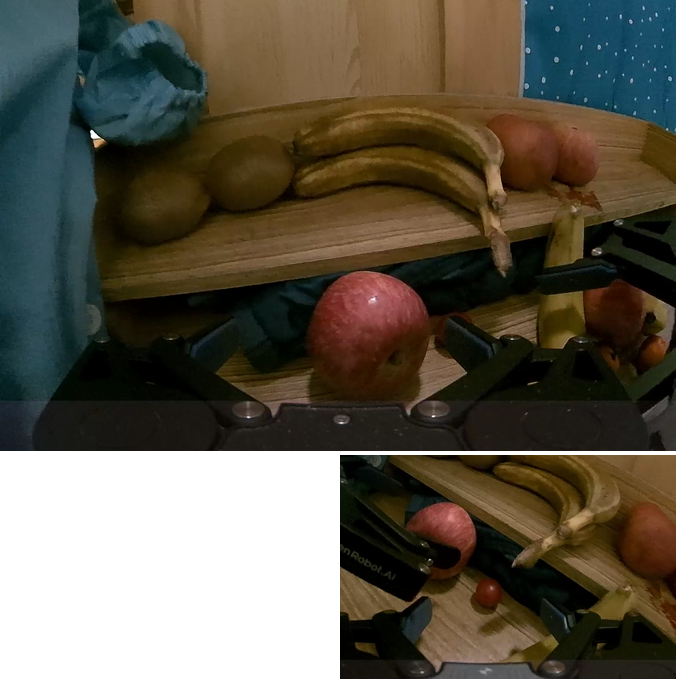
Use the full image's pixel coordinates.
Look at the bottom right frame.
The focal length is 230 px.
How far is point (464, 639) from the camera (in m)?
0.175
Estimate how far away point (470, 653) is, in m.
0.167
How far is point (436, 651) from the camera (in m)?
0.161
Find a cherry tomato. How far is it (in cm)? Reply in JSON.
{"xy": [489, 592], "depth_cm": 19.9}
